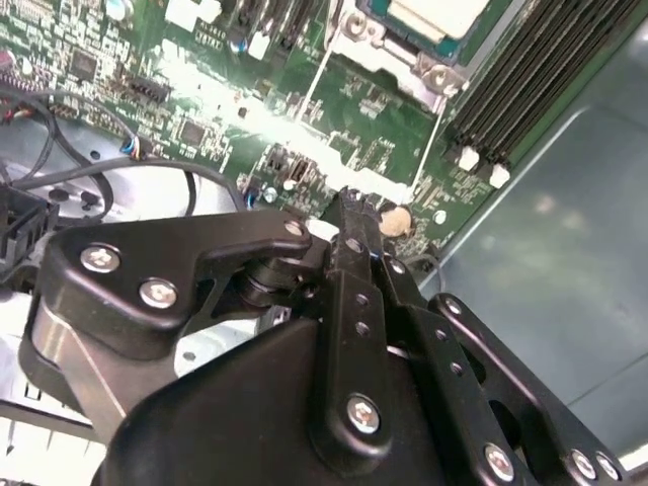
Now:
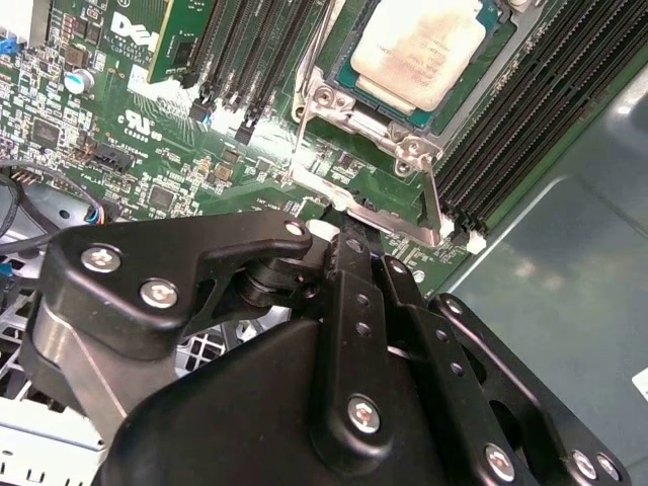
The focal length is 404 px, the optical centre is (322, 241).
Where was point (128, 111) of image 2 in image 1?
[164, 42]
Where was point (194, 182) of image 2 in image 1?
[226, 116]
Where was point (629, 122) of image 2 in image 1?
out of view
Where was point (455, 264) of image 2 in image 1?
[475, 205]
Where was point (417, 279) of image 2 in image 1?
[439, 220]
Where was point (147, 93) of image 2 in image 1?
[184, 23]
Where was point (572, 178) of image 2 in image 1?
[595, 108]
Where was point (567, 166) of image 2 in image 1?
[589, 97]
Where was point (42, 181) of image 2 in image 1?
[77, 116]
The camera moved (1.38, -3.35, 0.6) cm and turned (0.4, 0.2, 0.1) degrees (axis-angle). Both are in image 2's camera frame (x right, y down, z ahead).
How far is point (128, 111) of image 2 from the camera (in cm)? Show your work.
In image 1: (164, 42)
Lens distortion: small
Without the rotation = (164, 42) rotated by (-0.4, -0.2, -0.1) degrees = (163, 45)
Parallax in y = 45 - 111 = -66 px
Pixels from centre = 45 - 241 = -196 px
Depth = (focal length · move down - pixels from centre · move ahead) / parallax = (404 · (-3.35) - (-196) · 0.6) / (-66) = (-1353.4 - (-117.6)) / (-66) = -1235.8 / (-66) = 18.7 cm
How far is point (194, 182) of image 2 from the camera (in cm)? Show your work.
In image 1: (226, 116)
Lens distortion: small
Without the rotation = (226, 116) rotated by (-0.4, -0.2, -0.1) degrees = (224, 119)
Parallax in y = 119 - 182 = -63 px
Pixels from centre = 119 - 241 = -122 px
Depth = (focal length · move down - pixels from centre · move ahead) / parallax = (404 · (-3.35) - (-122) · 0.6) / (-63) = (-1353.4 - (-73.2)) / (-63) = -1280.2 / (-63) = 20.3 cm
